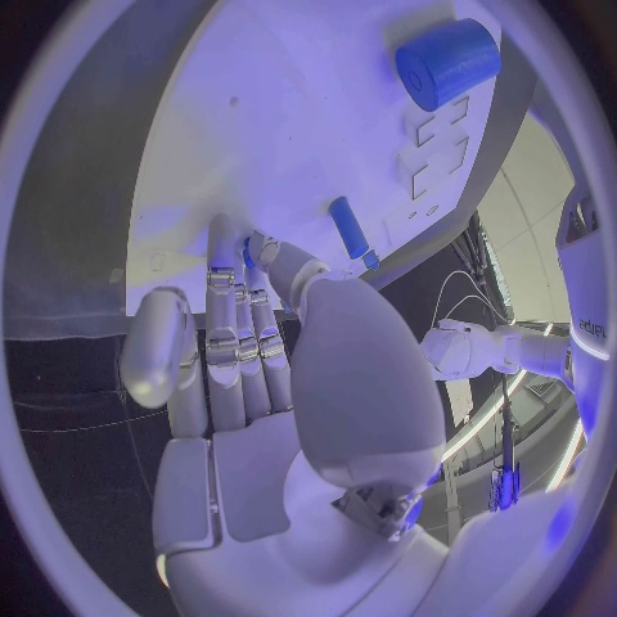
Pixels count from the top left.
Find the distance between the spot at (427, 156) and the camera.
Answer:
It's roughly 9.9 cm from the lens.
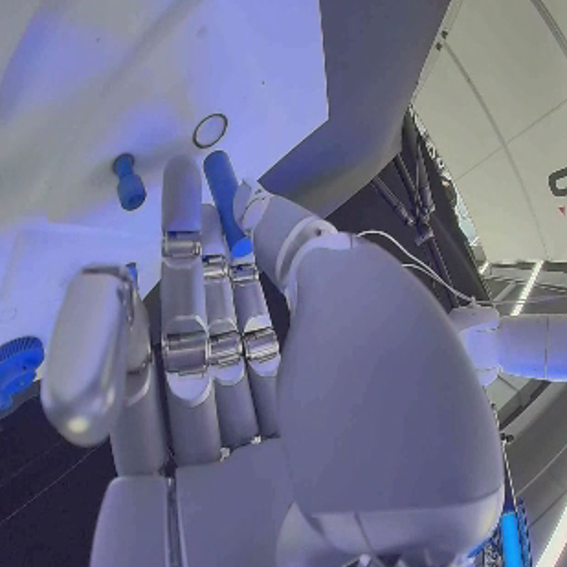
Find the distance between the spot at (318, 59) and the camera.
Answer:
It's roughly 13.9 cm from the lens.
